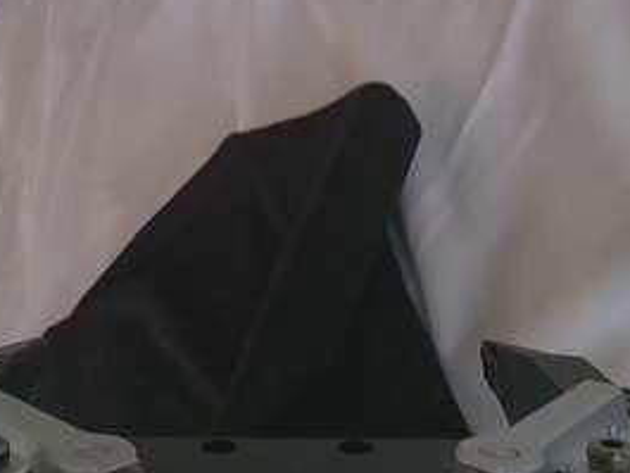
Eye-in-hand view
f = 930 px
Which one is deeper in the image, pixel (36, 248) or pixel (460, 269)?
Pixel (36, 248)

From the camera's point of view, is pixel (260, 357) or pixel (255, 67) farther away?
Pixel (255, 67)

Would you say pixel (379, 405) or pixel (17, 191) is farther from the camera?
Pixel (17, 191)

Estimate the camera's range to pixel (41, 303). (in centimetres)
56.5 cm

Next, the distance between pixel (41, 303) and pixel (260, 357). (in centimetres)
31.2 cm

